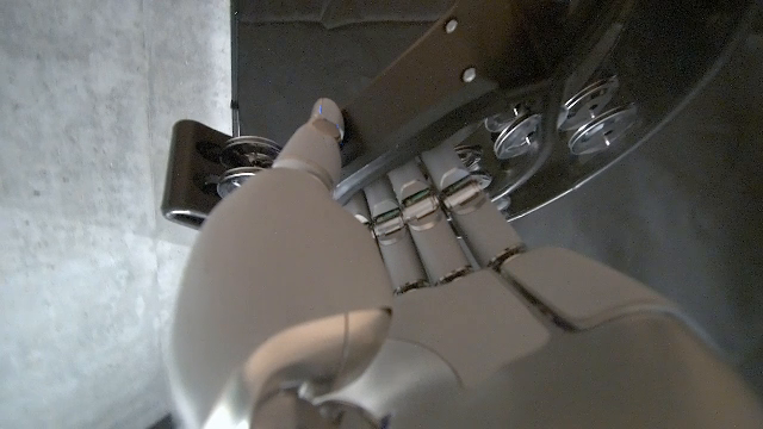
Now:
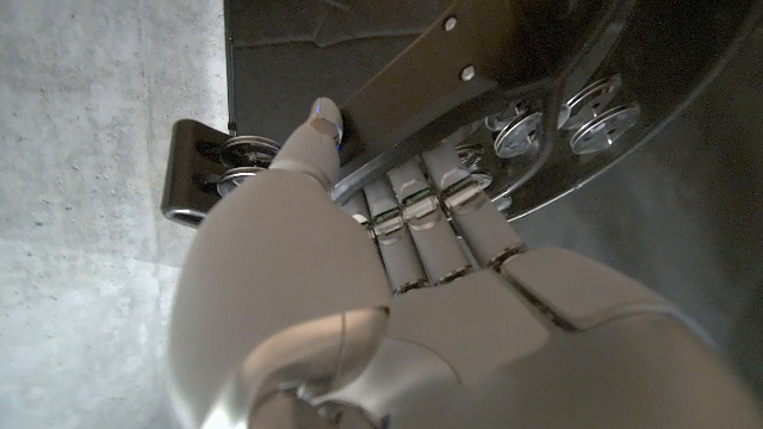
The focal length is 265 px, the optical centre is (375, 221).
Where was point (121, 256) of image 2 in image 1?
[119, 230]
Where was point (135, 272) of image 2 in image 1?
[133, 246]
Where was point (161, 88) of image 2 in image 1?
[162, 61]
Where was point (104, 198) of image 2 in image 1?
[102, 171]
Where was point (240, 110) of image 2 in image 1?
[243, 89]
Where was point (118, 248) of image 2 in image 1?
[116, 222]
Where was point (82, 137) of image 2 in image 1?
[81, 108]
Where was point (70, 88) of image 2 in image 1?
[68, 56]
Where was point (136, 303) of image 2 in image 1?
[134, 276]
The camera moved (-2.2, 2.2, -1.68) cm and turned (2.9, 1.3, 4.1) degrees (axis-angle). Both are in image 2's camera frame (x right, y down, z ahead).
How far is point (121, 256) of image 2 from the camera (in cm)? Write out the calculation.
Match in image 1: (119, 230)
Lens distortion: small
Without the rotation = (119, 230) rotated by (-2.9, -1.3, -4.1) degrees = (108, 263)
Disparity in x = 108 - 121 = -13 px
Pixels from centre = 108 - 375 = -267 px
Depth = (focal length * move right - pixels from centre * move ahead) / disparity = (265 * (-2.2) - (-267) * (-1.68)) / (-13) = (-583 - 448.56) / (-13) = -1031.56 / (-13) = 79.4 cm
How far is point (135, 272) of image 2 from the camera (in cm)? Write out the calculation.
Match in image 1: (133, 246)
Lens distortion: small
Without the rotation = (133, 246) rotated by (-2.9, -1.3, -4.1) degrees = (123, 278)
Disparity in x = 123 - 135 = -12 px
Pixels from centre = 123 - 375 = -252 px
Depth = (focal length * move right - pixels from centre * move ahead) / disparity = (265 * (-2.2) - (-252) * (-1.68)) / (-12) = (-583 - 423.36) / (-12) = -1006.36 / (-12) = 83.9 cm
